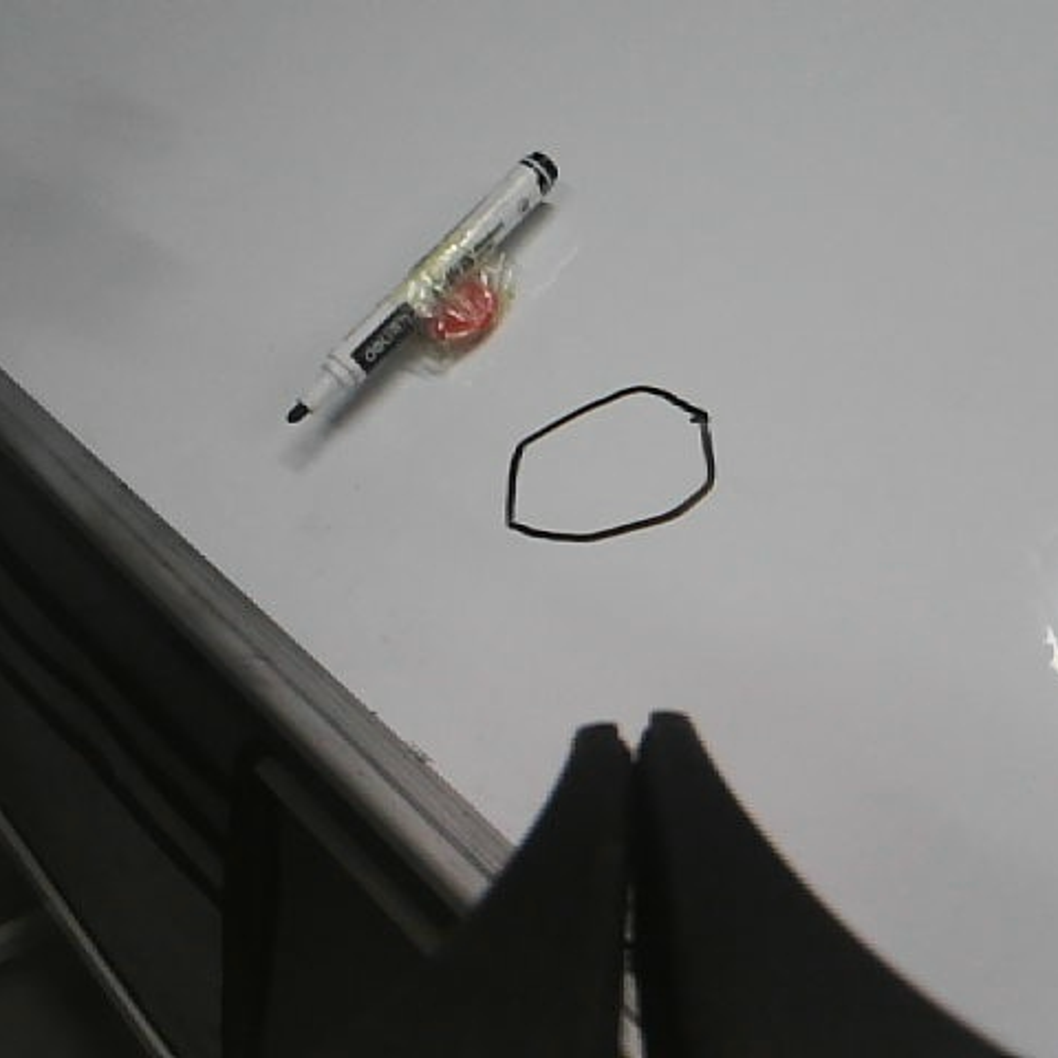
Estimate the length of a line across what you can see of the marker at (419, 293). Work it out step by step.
Physical size ~ 13.9 cm
Endpoints: (293, 422), (551, 159)
Size in the image = sqrt((551 - 293)**2 + (422 - 159)**2) = 368 px
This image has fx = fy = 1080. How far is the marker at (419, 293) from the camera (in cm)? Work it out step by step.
Distance from the camera = focal length * physical size / size in the image = 1080 * 13.9 / 368 = 40.8 cm
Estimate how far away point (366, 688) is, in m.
0.344
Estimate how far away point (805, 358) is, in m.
0.365
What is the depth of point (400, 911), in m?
0.342
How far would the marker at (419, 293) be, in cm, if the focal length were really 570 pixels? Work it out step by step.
Distance from the camera = focal length * physical size / size in the image = 570 * 13.9 / 368 = 21.5 cm
